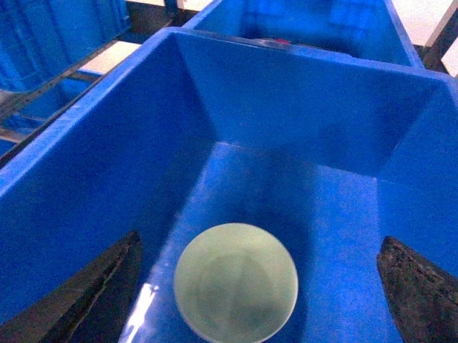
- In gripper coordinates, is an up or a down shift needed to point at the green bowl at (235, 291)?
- down
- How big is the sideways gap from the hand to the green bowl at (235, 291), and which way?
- 1.1 centimeters to the left
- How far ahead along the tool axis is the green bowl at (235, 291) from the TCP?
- 13.2 centimeters
